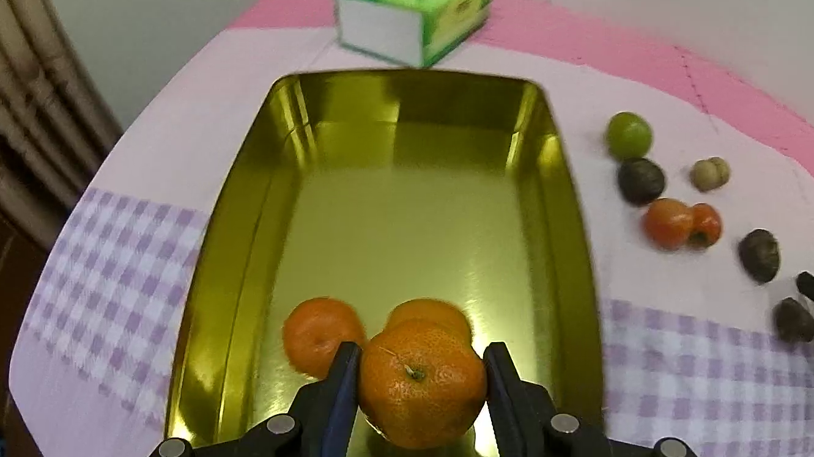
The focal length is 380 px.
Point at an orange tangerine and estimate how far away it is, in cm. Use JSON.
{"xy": [423, 388], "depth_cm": 9.6}
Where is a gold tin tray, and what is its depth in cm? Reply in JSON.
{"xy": [402, 183], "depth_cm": 23.2}
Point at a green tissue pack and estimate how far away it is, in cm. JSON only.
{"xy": [420, 9], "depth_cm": 24.6}
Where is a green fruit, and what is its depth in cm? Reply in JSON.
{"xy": [629, 135], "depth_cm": 23.1}
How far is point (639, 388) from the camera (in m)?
0.17
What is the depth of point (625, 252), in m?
0.21
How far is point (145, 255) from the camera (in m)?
0.20
